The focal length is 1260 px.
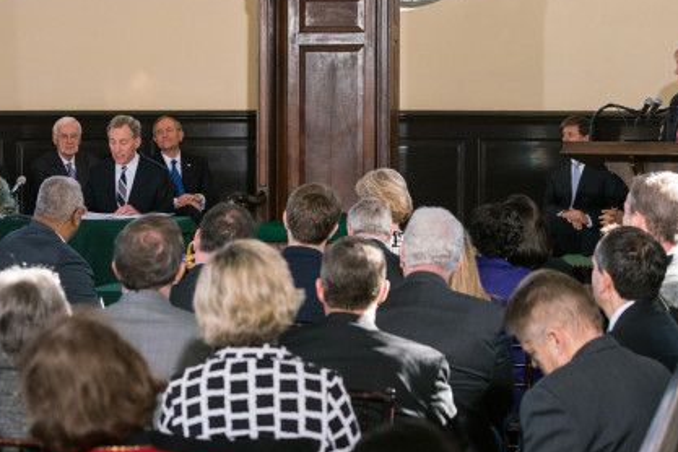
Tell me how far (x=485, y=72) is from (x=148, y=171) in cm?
250

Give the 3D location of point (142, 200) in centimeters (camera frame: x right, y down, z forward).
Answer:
(-119, -15, 767)

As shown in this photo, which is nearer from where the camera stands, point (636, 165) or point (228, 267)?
point (228, 267)

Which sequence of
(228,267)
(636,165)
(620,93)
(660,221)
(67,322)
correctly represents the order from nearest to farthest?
(67,322) → (228,267) → (660,221) → (636,165) → (620,93)

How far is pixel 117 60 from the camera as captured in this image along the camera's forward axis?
916 centimetres

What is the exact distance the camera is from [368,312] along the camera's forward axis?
330cm

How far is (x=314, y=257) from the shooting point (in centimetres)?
463

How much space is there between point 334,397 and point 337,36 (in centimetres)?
524

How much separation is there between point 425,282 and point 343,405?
1155mm

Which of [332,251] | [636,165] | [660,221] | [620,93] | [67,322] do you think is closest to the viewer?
[67,322]

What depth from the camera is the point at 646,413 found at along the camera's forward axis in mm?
2674

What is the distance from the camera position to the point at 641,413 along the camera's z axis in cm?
266

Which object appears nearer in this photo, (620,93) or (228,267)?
(228,267)

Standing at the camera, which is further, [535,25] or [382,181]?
[535,25]

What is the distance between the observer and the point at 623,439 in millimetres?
2633

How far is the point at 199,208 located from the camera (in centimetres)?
799

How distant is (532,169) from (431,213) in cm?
491

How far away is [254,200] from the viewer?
715 cm

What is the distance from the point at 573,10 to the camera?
8.53 meters

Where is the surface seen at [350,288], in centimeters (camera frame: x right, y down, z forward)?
(3, 16, 321)

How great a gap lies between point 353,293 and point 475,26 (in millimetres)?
5780

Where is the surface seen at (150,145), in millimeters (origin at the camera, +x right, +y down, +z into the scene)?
(-1349, -576, 9049)

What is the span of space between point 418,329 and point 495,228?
1047mm
